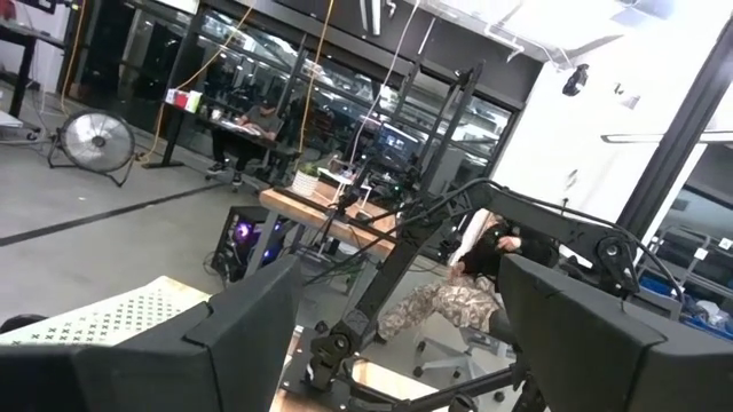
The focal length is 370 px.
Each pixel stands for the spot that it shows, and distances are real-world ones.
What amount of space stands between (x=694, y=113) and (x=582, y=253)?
0.888 ft

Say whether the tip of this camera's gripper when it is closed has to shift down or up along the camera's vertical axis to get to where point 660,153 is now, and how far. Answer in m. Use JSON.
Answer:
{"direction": "up", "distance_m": 0.103}

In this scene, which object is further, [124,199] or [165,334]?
[124,199]

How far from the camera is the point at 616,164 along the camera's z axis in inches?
146.60

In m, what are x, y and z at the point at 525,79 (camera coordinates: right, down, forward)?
(1.890, -1.575, 4.463)

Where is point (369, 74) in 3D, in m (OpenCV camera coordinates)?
(0.006, -1.661, 4.567)

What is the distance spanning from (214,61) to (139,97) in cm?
103.2

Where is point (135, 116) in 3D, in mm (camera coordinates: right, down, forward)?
(-2848, -1143, 4493)

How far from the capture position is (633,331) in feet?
0.204

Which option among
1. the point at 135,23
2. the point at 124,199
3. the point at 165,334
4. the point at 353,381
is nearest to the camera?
the point at 165,334

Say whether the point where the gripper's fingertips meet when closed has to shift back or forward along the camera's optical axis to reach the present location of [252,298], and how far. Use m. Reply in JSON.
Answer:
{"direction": "back", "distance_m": 0.033}

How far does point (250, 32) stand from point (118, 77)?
1.663 m

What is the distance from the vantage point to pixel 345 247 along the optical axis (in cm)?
321.3

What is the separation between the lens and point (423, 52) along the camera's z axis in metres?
4.516

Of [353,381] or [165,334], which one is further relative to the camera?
[353,381]

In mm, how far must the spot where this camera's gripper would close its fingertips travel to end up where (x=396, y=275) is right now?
515

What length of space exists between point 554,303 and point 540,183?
458.4cm

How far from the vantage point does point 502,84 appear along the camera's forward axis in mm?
4510

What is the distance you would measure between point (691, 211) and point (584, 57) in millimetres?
1924

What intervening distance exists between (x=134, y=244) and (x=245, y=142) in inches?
83.45

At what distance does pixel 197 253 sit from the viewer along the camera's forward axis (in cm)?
280.1

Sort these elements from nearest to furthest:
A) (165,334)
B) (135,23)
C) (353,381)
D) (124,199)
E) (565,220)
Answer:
1. (165,334)
2. (565,220)
3. (353,381)
4. (124,199)
5. (135,23)

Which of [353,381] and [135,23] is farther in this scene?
[135,23]

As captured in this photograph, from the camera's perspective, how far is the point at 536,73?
4443mm

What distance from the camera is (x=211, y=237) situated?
317.7cm

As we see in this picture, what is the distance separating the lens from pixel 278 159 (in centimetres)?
444.5

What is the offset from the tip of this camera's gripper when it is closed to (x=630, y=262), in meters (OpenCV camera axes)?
(0.334, 0.051, 0.374)
